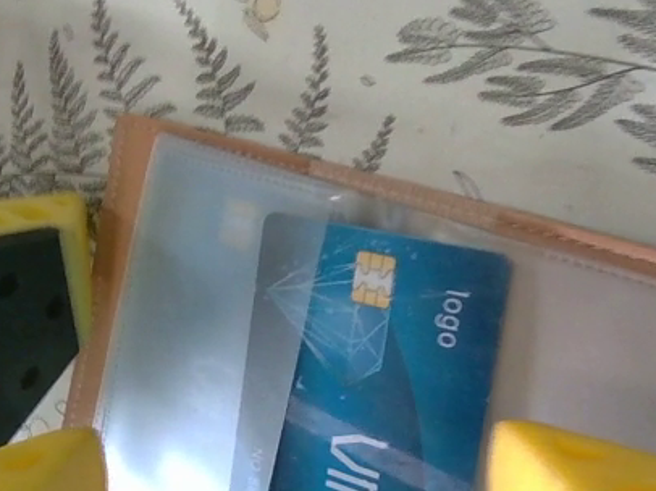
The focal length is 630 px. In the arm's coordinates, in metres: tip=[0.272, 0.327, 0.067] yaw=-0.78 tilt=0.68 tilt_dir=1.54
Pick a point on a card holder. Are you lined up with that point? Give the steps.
Card holder: at (172, 314)
Where the gripper would land if lowered straight down: (400, 389)
Error right in the picture ≈ -0.066 m
Error up in the picture ≈ 0.012 m
Picture right, in the arm's axes = (cos(yaw), sin(yaw)) = (cos(-0.78), sin(-0.78)) = (0.711, -0.703)
Picture up, in the arm's axes = (-sin(yaw), cos(yaw)) = (0.703, 0.711)
Move = error right · picture right + error up · picture up = -0.066 · (0.711, -0.703) + 0.012 · (0.703, 0.711) = (-0.038, 0.055) m
New position = tip + move = (0.272, 0.327) + (-0.038, 0.055) = (0.234, 0.382) m
Length of the move = √((-0.038)² + 0.055²) = 0.067 m
Lined up (within 0.02 m)? 0.067 ≥ 0.02, so no
